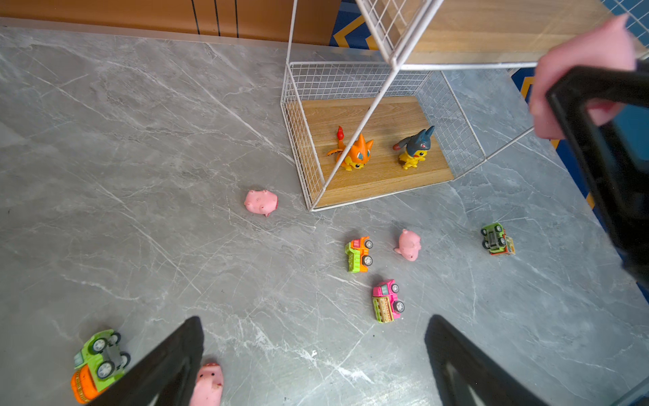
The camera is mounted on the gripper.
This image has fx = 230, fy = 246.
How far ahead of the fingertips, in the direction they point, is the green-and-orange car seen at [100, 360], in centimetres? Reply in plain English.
The remaining forward travel before the fingers are even with the green-and-orange car seen at [100, 360] is 7.0 cm.
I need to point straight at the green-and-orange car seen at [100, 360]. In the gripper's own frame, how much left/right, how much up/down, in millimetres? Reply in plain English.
The alignment correction needed for the green-and-orange car seen at [100, 360] in the end effector's frame is 204 mm left and 138 mm down.
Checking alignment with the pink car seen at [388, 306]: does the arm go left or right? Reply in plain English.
To reach the pink car seen at [388, 306], the hand has to go right.
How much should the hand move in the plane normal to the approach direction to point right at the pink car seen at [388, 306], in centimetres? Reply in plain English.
To line the gripper up with the pink car seen at [388, 306] in its own frame, it should move 10.0 cm right and 17.0 cm down.
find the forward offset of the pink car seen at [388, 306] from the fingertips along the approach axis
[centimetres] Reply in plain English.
Along the tool axis, the pink car seen at [388, 306] sits beyond the tool tip by 15.0 cm.
